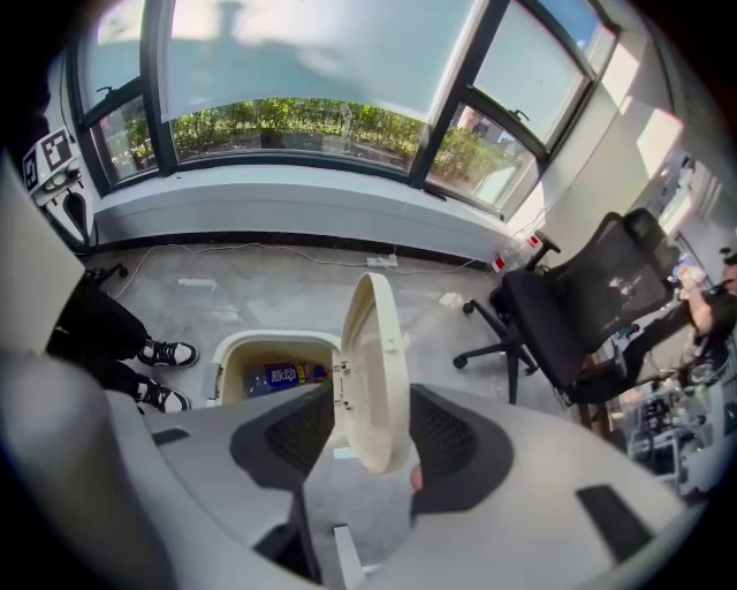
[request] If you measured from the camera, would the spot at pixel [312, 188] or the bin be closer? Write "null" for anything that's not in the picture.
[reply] the bin
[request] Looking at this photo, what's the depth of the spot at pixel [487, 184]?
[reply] 108.7 cm
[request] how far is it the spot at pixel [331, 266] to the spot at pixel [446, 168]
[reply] 105.8 cm
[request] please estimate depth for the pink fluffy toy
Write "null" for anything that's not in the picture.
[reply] null
